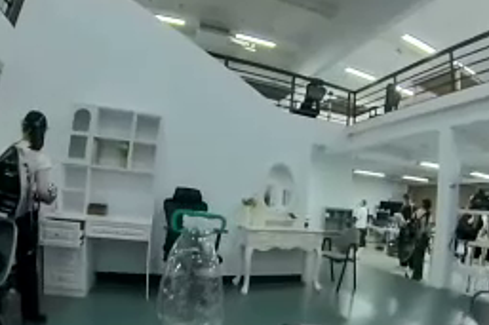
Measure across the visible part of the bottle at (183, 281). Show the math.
True span ~ 7.3 cm
Endpoints: (162, 281), (221, 281)
Span in pixels = 221 - 162 = 59 px
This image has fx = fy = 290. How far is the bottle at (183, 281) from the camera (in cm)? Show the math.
Distance = focal length * true span / span in pixels = 290 * 7.3 / 59 = 35.9 cm
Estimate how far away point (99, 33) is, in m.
2.769
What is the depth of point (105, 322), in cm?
194.8
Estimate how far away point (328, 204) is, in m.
6.905
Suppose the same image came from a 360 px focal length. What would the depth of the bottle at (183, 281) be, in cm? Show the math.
Distance = focal length * true span / span in pixels = 360 * 7.3 / 59 = 44.5 cm
